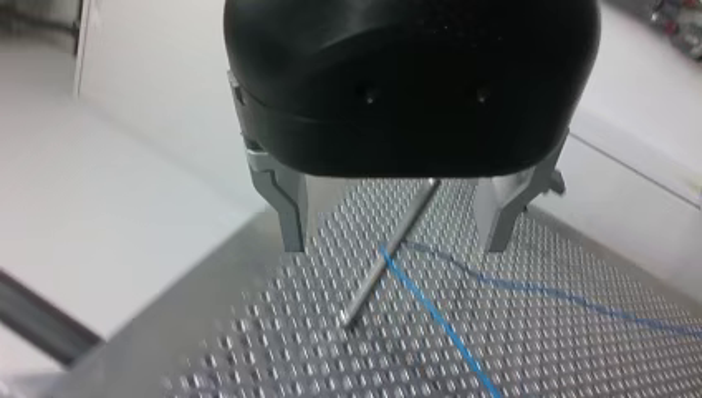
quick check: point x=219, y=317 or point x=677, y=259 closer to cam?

point x=219, y=317

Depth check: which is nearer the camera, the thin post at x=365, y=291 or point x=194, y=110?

the thin post at x=365, y=291

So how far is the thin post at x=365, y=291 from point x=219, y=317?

approximately 0.12 m

